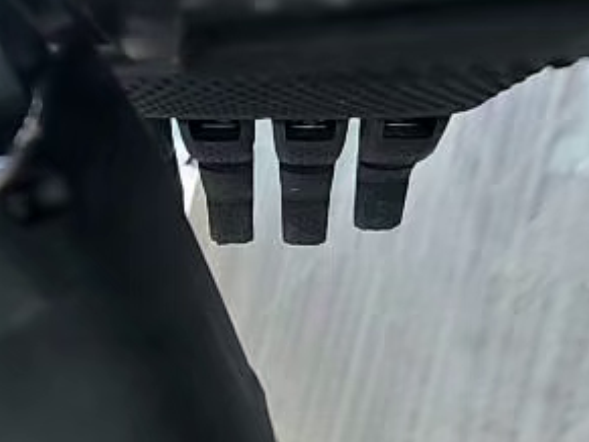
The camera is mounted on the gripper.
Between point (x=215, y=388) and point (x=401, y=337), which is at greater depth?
Point (x=401, y=337).
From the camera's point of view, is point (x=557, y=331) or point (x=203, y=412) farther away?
Point (x=557, y=331).
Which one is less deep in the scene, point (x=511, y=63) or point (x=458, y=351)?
Point (x=511, y=63).
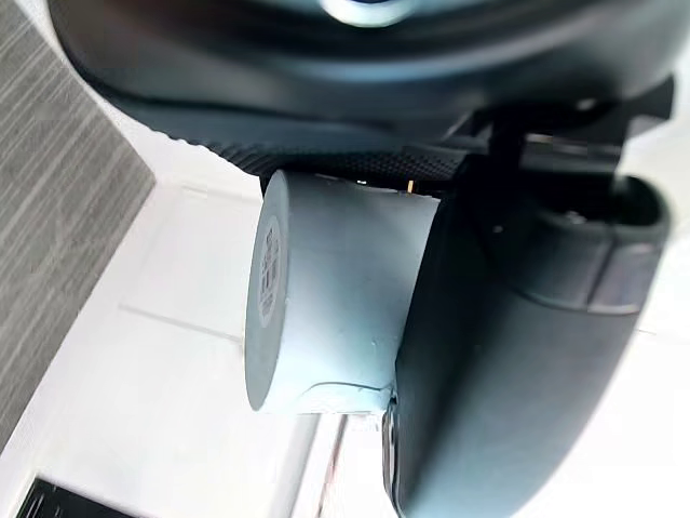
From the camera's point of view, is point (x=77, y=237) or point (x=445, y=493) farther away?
Point (x=77, y=237).
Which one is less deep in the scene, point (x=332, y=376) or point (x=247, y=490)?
Point (x=332, y=376).
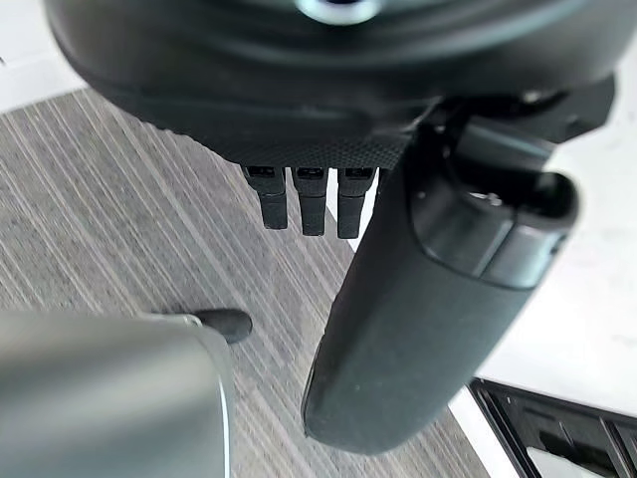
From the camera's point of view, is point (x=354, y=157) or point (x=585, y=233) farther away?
Point (x=585, y=233).
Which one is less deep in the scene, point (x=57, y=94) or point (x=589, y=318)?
Point (x=589, y=318).
